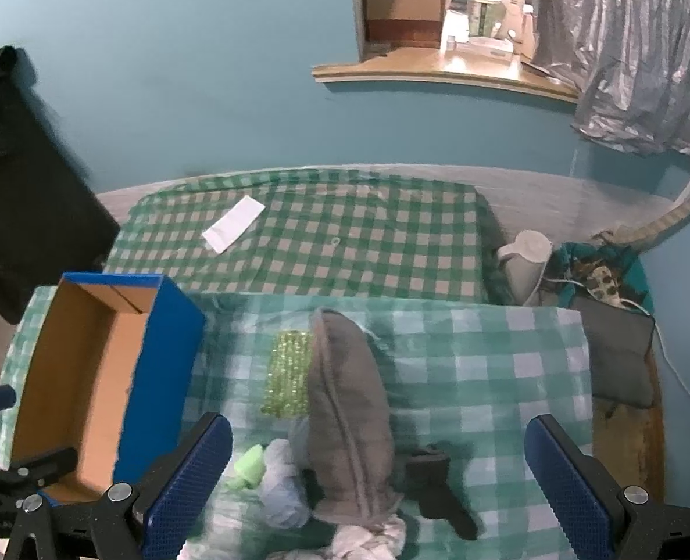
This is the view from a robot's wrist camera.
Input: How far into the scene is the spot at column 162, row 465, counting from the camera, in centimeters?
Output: 7.6
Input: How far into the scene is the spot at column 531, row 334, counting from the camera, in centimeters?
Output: 38.2
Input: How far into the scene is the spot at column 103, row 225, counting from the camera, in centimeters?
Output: 123.4
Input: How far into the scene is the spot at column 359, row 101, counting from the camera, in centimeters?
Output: 79.5
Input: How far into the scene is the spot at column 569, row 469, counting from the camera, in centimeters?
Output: 6.9
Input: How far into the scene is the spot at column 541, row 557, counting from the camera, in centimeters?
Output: 24.6
